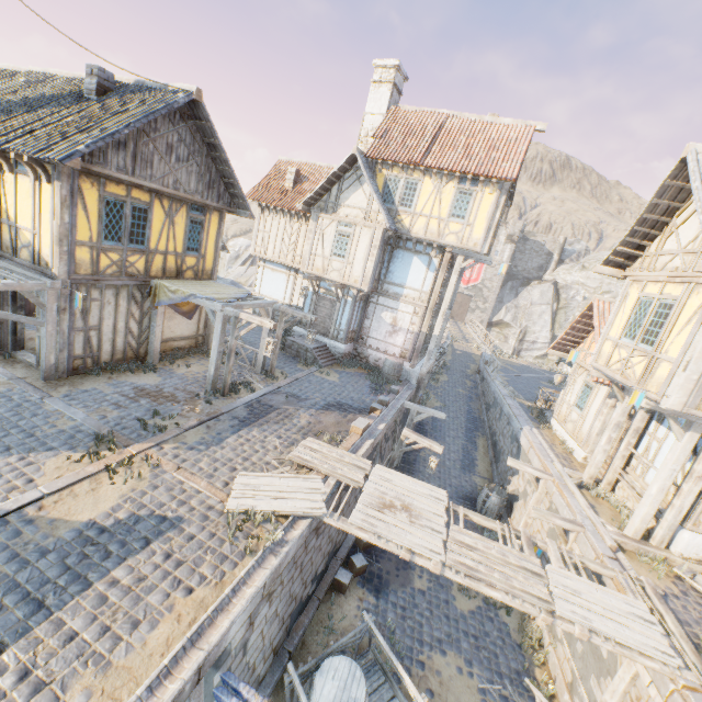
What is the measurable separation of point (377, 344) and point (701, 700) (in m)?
14.9

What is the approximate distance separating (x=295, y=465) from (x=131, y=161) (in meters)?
9.62

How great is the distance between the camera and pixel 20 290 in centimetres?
877

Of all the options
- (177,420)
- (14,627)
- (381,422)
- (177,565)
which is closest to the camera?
(14,627)

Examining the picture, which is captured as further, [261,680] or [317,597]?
[317,597]

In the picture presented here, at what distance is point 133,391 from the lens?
35.1ft

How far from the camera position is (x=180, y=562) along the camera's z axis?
19.4ft

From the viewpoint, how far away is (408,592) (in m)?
10.2

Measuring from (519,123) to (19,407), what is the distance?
20970 millimetres

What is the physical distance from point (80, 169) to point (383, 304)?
1276 centimetres

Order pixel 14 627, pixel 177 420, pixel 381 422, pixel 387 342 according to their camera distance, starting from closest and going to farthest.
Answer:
pixel 14 627
pixel 177 420
pixel 381 422
pixel 387 342

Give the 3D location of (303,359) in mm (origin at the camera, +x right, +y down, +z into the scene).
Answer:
(-2364, 408, 17391)

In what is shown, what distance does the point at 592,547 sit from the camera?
901 cm

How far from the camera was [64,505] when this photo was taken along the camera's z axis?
6.38 metres

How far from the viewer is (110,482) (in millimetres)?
7145

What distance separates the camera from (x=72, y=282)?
9773 mm

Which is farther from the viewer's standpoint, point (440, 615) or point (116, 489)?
point (440, 615)

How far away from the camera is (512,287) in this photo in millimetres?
50188

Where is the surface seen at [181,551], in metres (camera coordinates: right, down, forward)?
(-2.94, 3.48, 6.09)

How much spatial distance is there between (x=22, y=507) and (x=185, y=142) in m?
10.7

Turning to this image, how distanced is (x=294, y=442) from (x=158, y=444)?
3486 millimetres

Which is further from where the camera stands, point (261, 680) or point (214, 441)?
point (214, 441)

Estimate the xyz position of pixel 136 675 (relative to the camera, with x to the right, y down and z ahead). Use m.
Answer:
(-2.67, 4.03, 4.37)
